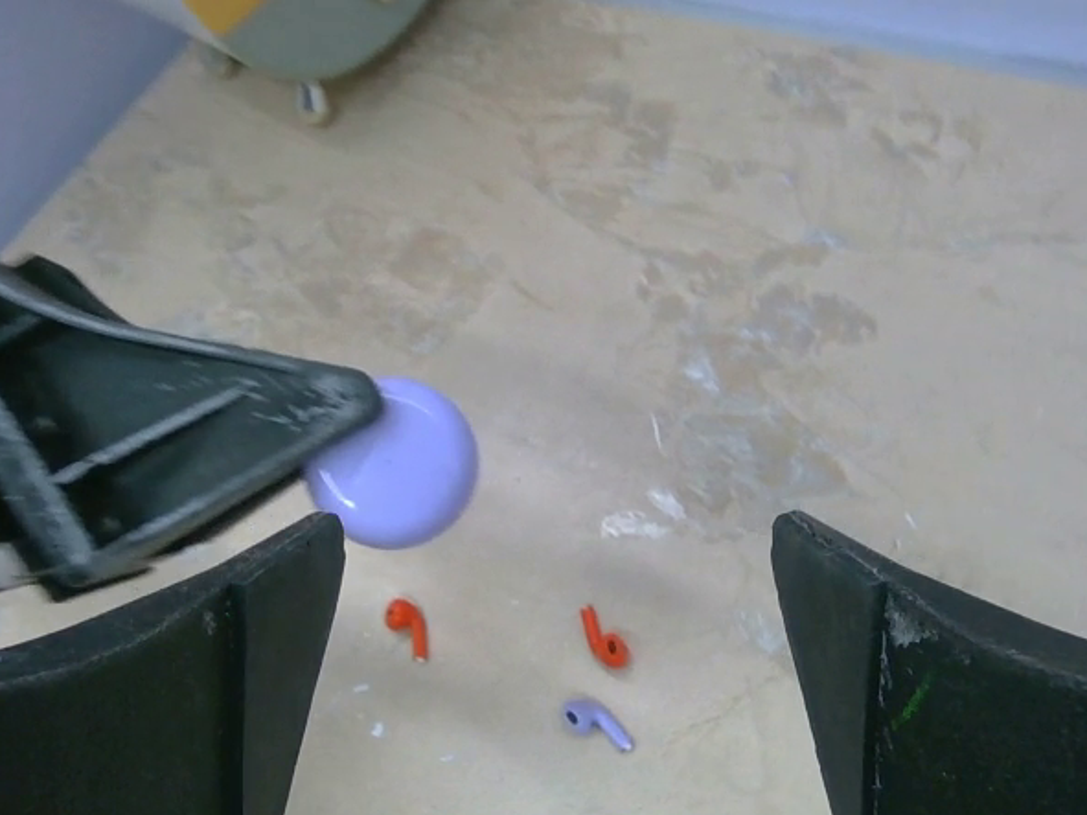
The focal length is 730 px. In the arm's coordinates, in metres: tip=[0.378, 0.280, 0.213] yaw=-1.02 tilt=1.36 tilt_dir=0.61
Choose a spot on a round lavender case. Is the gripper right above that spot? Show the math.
Round lavender case: at (396, 482)
Spot straight below the gripper: (666, 678)
Offset right in the image ~ -0.055 m
Offset up in the image ~ 0.029 m
Image right, in the arm's axes = (cos(yaw), sin(yaw)) = (cos(-1.02), sin(-1.02)) = (0.523, -0.852)
Image up, in the arm's axes = (-sin(yaw), cos(yaw)) = (0.852, 0.523)
Move = offset right * image right + offset up * image up = -0.055 * (0.523, -0.852) + 0.029 * (0.852, 0.523) = (-0.004, 0.062) m
Target = tip + move = (0.378, 0.280) + (-0.004, 0.062) = (0.374, 0.342) m
Distance to move = sqrt((-0.004)**2 + 0.062**2) = 0.062 m
Lined up (within 0.02 m)? 0.062 >= 0.02, so no
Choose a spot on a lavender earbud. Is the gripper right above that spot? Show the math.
Lavender earbud: at (583, 716)
Spot straight below the gripper: (666, 678)
Offset right in the image ~ -0.036 m
Offset up in the image ~ -0.017 m
Image right, in the arm's axes = (cos(yaw), sin(yaw)) = (cos(-1.02), sin(-1.02)) = (0.523, -0.852)
Image up, in the arm's axes = (-sin(yaw), cos(yaw)) = (0.852, 0.523)
Move = offset right * image right + offset up * image up = -0.036 * (0.523, -0.852) + (-0.017) * (0.852, 0.523) = (-0.033, 0.022) m
Target = tip + move = (0.378, 0.280) + (-0.033, 0.022) = (0.345, 0.302) m
Distance to move = sqrt((-0.033)**2 + 0.022**2) = 0.040 m
Lined up (within 0.02 m)? 0.040 >= 0.02, so no
